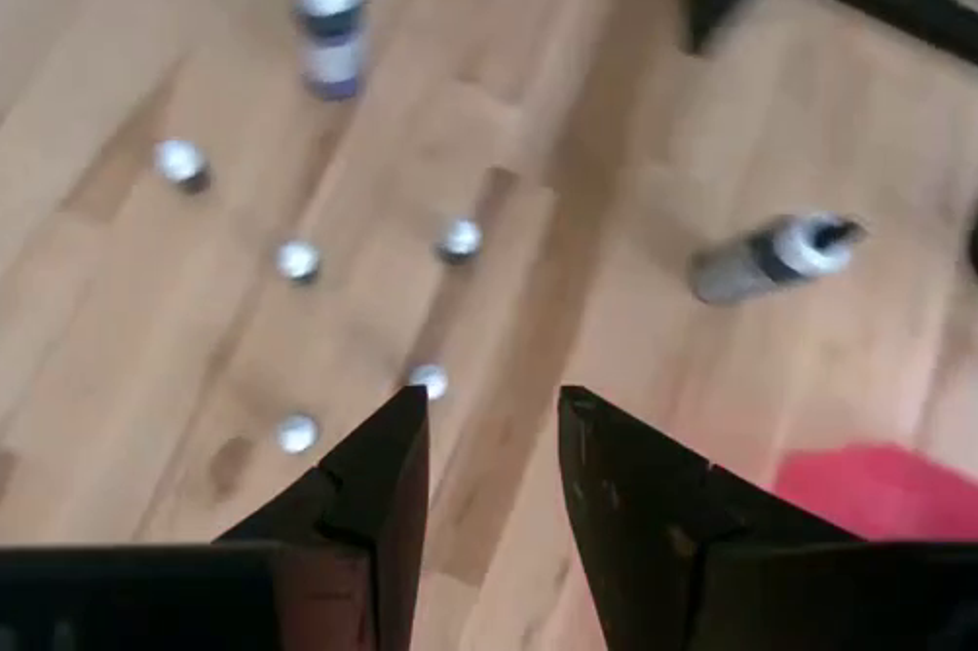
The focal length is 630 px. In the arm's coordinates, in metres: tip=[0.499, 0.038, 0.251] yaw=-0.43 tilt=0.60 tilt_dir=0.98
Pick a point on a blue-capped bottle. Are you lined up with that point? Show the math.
Blue-capped bottle: at (318, 10)
Spot straight below the gripper: (409, 438)
Gap right in the image ≈ -0.052 m
Gap up in the image ≈ 0.198 m
Image right, in the arm's axes = (cos(yaw), sin(yaw)) = (cos(-0.43), sin(-0.43)) = (0.909, -0.417)
Image up, in the arm's axes = (-sin(yaw), cos(yaw)) = (0.417, 0.909)
Move = gap right × image right + gap up × image up = -0.052 × (0.909, -0.417) + 0.198 × (0.417, 0.909) = (0.035, 0.202) m
Target = tip + move = (0.499, 0.038) + (0.035, 0.202) = (0.534, 0.240) m
Length of the move = √(0.035² + 0.202²) = 0.205 m
Lined up (within 0.02 m)? 0.205 ≥ 0.02, so no
